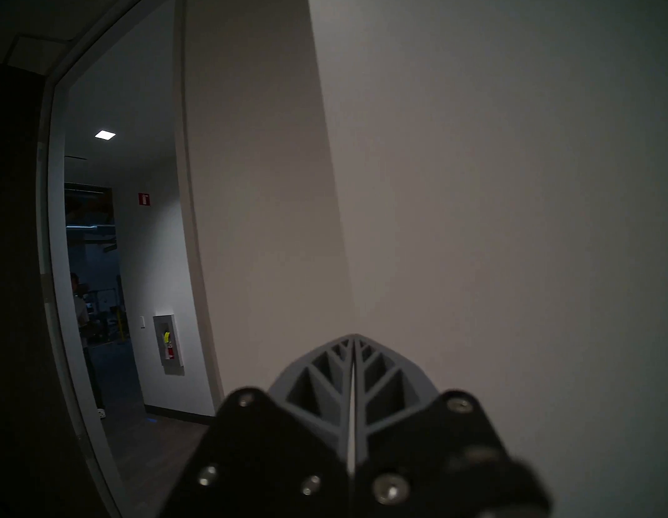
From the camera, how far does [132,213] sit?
120.67 inches

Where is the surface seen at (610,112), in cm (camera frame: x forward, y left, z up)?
(13.9, -15.7, 8.5)

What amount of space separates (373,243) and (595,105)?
15.9 cm

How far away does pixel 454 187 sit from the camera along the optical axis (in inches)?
7.11

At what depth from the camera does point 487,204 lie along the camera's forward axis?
0.173 m

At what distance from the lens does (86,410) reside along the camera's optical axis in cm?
107.8

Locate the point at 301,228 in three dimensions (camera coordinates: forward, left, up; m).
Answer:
(0.525, 0.057, 0.051)

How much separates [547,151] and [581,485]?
21.6 centimetres

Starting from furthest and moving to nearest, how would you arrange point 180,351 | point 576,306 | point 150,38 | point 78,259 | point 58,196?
point 78,259 → point 180,351 → point 150,38 → point 58,196 → point 576,306

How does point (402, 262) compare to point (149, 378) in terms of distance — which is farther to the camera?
point (149, 378)

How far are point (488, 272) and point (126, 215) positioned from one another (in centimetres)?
379.1

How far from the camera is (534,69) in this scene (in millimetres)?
155

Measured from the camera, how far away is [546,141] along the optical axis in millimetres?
156

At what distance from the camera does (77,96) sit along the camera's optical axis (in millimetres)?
1616

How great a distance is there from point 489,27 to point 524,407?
0.239 m

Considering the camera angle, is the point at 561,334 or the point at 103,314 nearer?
the point at 561,334

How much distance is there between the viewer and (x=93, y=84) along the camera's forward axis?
5.150 feet
